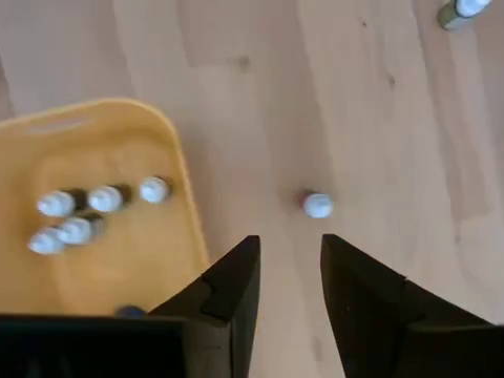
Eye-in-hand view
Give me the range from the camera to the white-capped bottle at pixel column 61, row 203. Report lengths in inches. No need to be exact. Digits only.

9

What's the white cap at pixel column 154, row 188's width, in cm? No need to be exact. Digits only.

2

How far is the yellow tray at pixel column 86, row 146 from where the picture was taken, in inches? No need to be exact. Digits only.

10

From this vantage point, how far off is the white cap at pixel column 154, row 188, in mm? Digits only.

232

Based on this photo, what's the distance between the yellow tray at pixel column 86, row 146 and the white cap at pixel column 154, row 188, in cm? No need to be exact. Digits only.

7

